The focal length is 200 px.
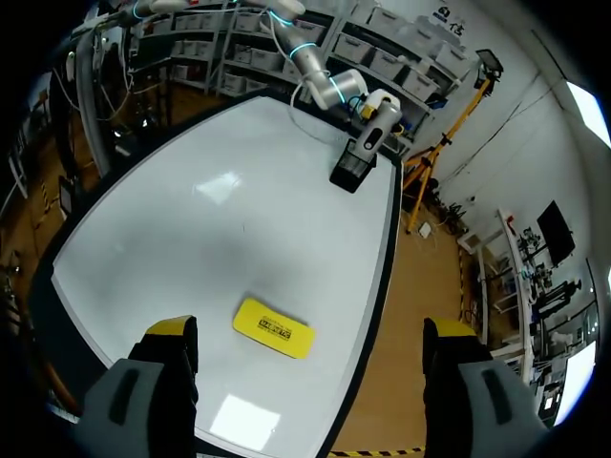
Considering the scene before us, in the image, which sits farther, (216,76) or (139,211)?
(216,76)

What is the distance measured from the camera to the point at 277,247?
34.0 centimetres

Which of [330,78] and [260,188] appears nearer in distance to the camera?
[260,188]

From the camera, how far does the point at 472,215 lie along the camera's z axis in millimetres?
2237

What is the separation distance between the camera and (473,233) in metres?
1.942

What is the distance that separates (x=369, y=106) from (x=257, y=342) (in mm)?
465

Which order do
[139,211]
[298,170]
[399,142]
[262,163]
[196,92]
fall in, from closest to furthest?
[139,211] < [262,163] < [298,170] < [399,142] < [196,92]

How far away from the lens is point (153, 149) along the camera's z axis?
346mm

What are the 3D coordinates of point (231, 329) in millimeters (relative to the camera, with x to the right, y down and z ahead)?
(-112, 136, 246)

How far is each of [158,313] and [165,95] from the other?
1.833 metres

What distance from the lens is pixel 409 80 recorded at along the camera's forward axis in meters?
1.137

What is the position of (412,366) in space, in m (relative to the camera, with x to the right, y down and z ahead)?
(0.738, 0.962, 1.076)

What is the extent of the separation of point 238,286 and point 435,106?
6.490 feet

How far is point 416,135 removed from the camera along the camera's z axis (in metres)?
1.638

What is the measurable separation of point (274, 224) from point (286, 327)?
0.185 m

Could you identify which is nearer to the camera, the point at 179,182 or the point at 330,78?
the point at 179,182

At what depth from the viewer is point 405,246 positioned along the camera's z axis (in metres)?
1.656

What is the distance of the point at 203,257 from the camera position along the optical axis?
0.285 metres

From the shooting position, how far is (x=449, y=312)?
144.6 cm

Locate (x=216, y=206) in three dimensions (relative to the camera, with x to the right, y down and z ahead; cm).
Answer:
(-17.3, -4.9, 33.9)

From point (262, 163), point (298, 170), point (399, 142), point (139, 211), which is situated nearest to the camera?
point (139, 211)

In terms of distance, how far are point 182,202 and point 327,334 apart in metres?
0.343

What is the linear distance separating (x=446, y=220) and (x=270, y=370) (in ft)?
8.812
